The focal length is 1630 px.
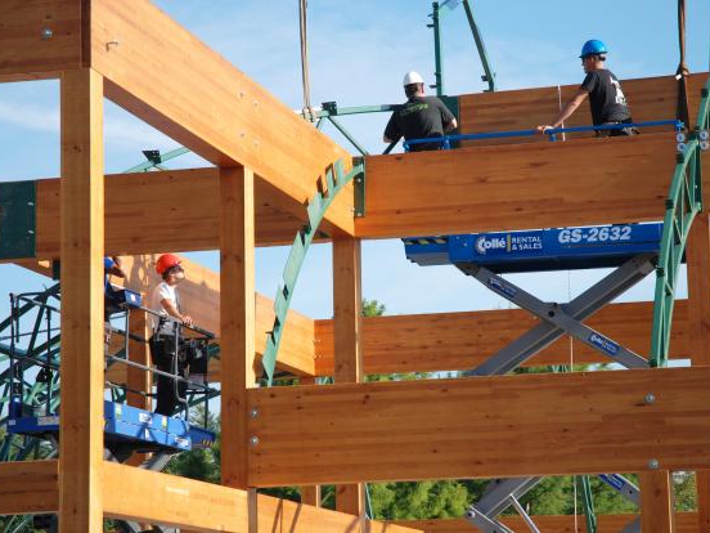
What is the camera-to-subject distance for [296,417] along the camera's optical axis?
13.5 m

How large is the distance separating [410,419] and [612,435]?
163 cm

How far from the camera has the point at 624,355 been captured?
19.4 m

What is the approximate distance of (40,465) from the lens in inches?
434

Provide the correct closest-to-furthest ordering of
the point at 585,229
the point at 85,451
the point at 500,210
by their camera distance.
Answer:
the point at 85,451 → the point at 500,210 → the point at 585,229

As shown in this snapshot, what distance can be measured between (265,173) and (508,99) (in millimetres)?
5692

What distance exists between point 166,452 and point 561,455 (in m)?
3.68

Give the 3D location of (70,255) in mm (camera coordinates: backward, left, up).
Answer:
(-10811, 1888, 72)

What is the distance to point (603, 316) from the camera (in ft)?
67.7

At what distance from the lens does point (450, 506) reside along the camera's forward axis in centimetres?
4279

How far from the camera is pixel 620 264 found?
20120 millimetres

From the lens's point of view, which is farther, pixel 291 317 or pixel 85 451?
pixel 291 317

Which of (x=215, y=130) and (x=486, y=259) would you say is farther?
(x=486, y=259)

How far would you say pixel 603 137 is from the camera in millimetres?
17502

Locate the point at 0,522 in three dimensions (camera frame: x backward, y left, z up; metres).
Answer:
(-30.14, 6.54, -4.71)

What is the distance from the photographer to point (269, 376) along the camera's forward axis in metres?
14.0

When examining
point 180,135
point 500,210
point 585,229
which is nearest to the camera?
point 180,135

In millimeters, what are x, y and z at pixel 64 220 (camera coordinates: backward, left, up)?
(-10890, 1936, 305)

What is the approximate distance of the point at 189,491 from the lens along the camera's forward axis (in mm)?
12257

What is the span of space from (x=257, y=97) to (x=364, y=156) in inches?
103

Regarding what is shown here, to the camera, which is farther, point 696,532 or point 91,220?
point 696,532

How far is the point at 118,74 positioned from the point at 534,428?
4388 millimetres

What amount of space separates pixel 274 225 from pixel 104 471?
6.37 metres
